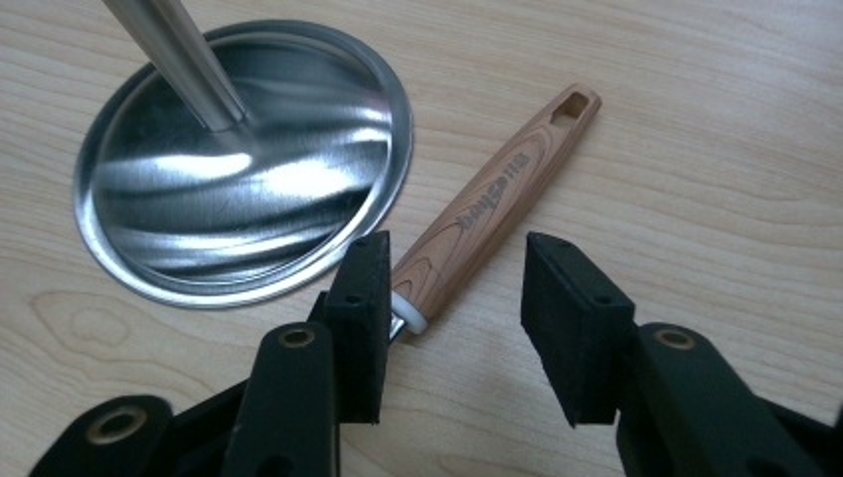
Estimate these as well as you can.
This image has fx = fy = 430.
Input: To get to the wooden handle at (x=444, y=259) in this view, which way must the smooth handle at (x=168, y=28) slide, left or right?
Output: right
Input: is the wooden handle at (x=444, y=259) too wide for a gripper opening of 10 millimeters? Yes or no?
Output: Yes.
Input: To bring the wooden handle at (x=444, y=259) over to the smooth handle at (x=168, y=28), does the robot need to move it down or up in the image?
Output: up
